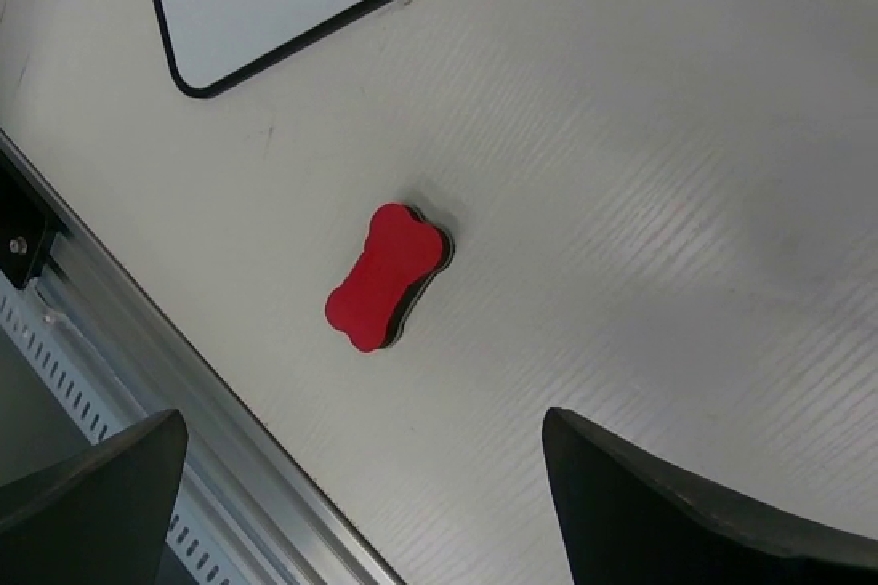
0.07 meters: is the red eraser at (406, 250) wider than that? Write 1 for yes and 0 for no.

0

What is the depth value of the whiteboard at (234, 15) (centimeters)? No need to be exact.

Approximately 34 centimeters.

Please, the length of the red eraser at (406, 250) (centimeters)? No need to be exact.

7 centimeters end to end.

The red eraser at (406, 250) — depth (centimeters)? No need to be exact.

About 29 centimeters.

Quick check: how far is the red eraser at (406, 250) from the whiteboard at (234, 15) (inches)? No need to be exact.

Roughly 7 inches.

